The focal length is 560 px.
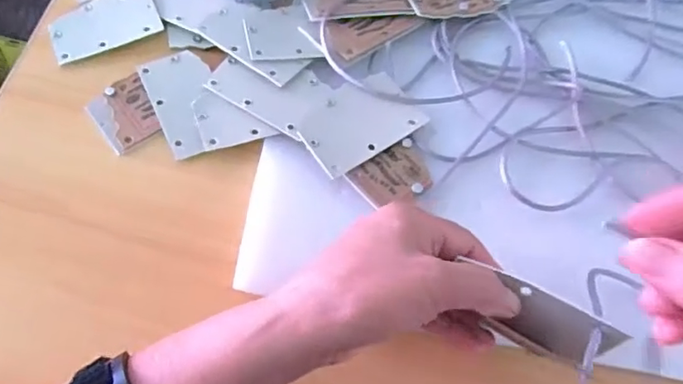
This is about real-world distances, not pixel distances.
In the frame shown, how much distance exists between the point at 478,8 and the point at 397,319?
0.275m

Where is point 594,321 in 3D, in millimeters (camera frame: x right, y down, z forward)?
(118, 63, 300)

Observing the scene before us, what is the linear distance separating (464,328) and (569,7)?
27.4 cm

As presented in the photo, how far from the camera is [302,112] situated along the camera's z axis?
38.8 centimetres

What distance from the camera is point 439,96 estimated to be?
1.355ft

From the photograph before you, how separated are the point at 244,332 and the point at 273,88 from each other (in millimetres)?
198

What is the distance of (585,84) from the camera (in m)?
0.435

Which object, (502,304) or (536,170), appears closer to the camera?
(502,304)

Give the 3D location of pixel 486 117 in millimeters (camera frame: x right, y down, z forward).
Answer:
(95, -51, 411)

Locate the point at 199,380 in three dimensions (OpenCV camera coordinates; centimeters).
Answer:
(-6.5, 8.5, 24.2)

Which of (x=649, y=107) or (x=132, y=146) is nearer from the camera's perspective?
(x=132, y=146)

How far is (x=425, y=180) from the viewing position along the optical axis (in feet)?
1.259

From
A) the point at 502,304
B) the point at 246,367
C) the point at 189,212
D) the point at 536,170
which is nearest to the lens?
the point at 246,367

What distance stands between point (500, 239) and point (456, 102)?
10.1 centimetres

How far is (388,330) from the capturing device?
26.4 cm

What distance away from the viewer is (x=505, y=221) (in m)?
0.380

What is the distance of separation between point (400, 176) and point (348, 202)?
0.132ft

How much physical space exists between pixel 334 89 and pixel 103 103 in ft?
0.551

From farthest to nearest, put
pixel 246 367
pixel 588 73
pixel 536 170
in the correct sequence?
pixel 588 73, pixel 536 170, pixel 246 367

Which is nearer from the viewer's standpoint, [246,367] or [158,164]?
[246,367]

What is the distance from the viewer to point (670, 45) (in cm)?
46.9

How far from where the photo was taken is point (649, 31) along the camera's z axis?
47.0 centimetres

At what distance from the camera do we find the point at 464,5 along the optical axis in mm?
442
